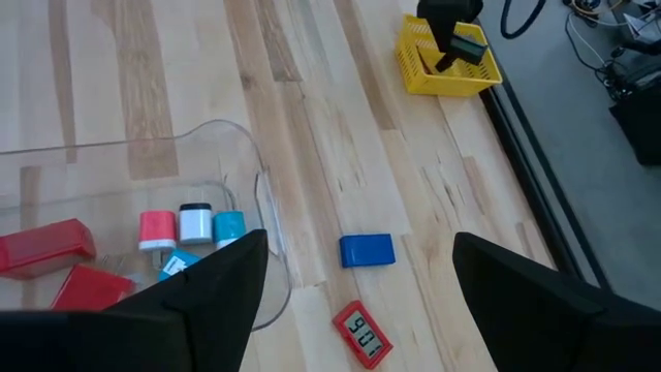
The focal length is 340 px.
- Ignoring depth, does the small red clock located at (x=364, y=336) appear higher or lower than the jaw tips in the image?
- In the image, the small red clock located at (x=364, y=336) appears lower than the jaw tips.
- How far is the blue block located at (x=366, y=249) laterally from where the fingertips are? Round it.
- Estimate: 3 cm to the right.
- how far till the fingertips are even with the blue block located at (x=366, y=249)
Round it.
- Around 24 cm to go.
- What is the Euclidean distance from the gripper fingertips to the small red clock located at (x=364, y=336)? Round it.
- The gap is 28 cm.
